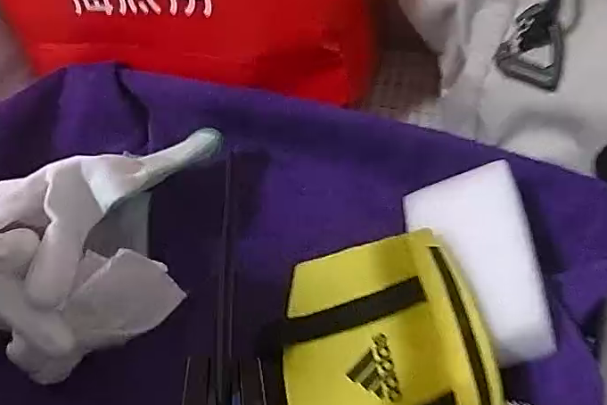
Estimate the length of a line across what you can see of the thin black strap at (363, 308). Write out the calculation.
Actual size ~ 6.5 cm
Opposite edges: (261, 342), (423, 289)
Size in the image = sqrt((423 - 261)**2 + (342 - 289)**2) = 170 px
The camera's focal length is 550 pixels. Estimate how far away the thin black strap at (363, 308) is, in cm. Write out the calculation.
Distance = focal length * actual size / size in the image = 550 * 6.5 / 170 = 21.0 cm
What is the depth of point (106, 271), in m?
0.209
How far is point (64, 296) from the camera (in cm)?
20.9
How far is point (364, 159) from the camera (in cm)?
26.8
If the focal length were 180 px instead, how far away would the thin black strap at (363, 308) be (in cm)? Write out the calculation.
Distance = focal length * actual size / size in the image = 180 * 6.5 / 170 = 6.9 cm
